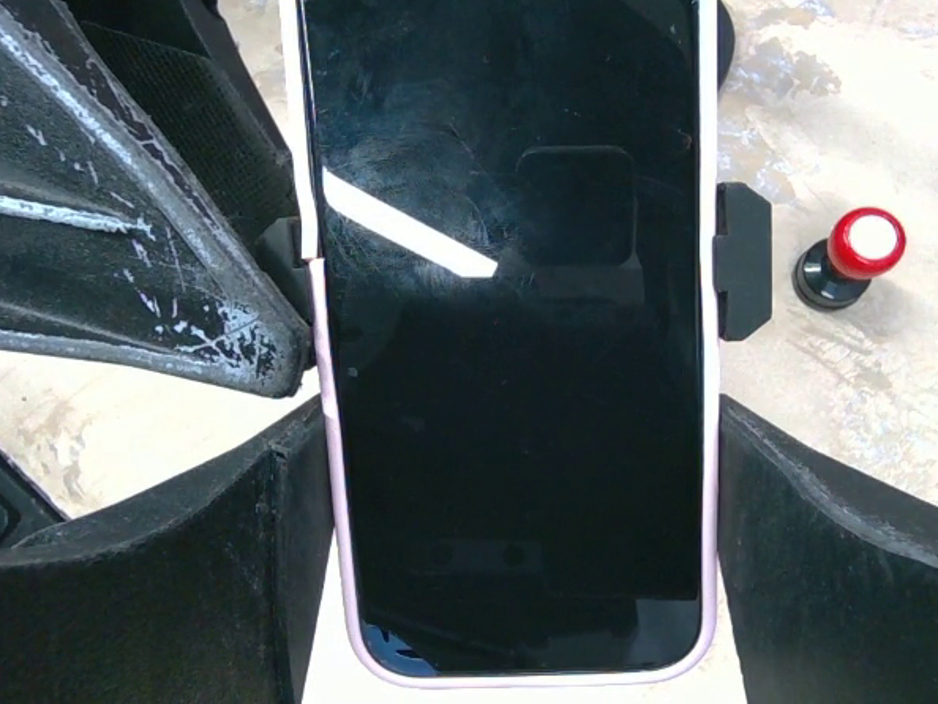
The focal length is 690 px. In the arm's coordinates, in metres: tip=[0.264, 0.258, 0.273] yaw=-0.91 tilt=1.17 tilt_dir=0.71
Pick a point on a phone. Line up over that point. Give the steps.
Phone: pixel (514, 310)
Going straight down, the gripper lands at: (525, 406)
Error right in the picture ≈ 0.001 m
Error up in the picture ≈ 0.013 m
Picture right, in the arm's axes = (cos(yaw), sin(yaw)) = (cos(-0.91), sin(-0.91)) = (0.614, -0.790)
Picture up, in the arm's axes = (-sin(yaw), cos(yaw)) = (0.790, 0.614)
Move = error right × picture right + error up × picture up = 0.001 × (0.614, -0.790) + 0.013 × (0.790, 0.614) = (0.011, 0.007) m
New position = tip + move = (0.264, 0.258) + (0.011, 0.007) = (0.275, 0.265) m
Length of the move = √(0.011² + 0.007²) = 0.013 m
Lined up already (within 0.02 m)? 0.013 < 0.02, so yes
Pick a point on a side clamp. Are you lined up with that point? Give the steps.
Side clamp: pixel (742, 262)
Going straight down, the gripper lands at: (525, 406)
Error right in the picture ≈ 0.042 m
Error up in the picture ≈ 0.020 m
Picture right, in the arm's axes = (cos(yaw), sin(yaw)) = (cos(-0.91), sin(-0.91)) = (0.614, -0.790)
Picture up, in the arm's axes = (-sin(yaw), cos(yaw)) = (0.790, 0.614)
Move = error right × picture right + error up × picture up = 0.042 × (0.614, -0.790) + 0.020 × (0.790, 0.614) = (0.042, -0.021) m
New position = tip + move = (0.264, 0.258) + (0.042, -0.021) = (0.306, 0.237) m
Length of the move = √(0.042² + (-0.021)²) = 0.047 m
Lined up (within 0.02 m)? 0.047 ≥ 0.02, so no
